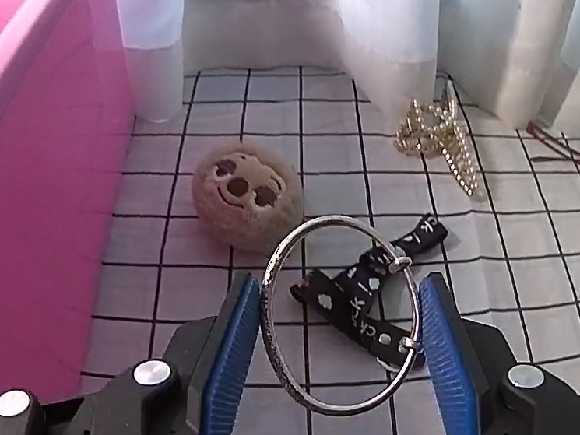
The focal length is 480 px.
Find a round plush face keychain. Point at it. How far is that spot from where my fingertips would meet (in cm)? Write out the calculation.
Where the fingertips would meet: at (337, 288), depth ≈ 13.1 cm
Round plush face keychain: at (246, 193), depth ≈ 28.4 cm
Ahead = object depth − fingertip depth = 28.4 − 13.1 = 15.3 cm
Right of the fingertips ≈ -5.5 cm
Down from the fingertips ≈ -1.7 cm
Total distance = √(ahead² + right² + down²) = √(15.3² + (-5.5)² + (-1.7)²) = 16.3 cm
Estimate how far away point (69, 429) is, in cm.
6.4
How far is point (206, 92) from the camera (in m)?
0.398
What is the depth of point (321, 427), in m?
0.234
